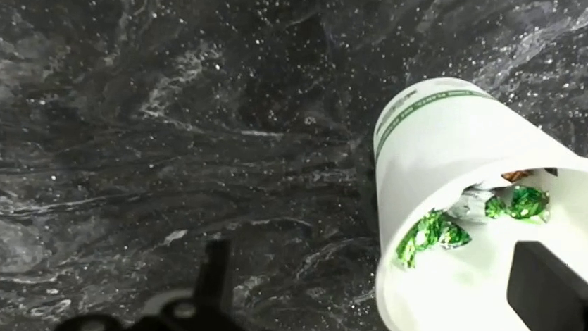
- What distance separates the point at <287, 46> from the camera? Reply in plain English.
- Looks like 256 millimetres.
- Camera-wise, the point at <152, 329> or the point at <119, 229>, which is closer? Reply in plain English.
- The point at <152, 329> is in front.
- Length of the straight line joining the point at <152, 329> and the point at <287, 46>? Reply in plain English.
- Roughly 175 millimetres in a straight line.
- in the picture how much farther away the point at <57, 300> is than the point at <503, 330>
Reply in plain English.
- It's 131 millimetres deeper.
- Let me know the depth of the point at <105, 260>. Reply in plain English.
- Somewhere near 323 millimetres.
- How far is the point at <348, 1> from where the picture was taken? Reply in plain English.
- 246 millimetres from the camera.
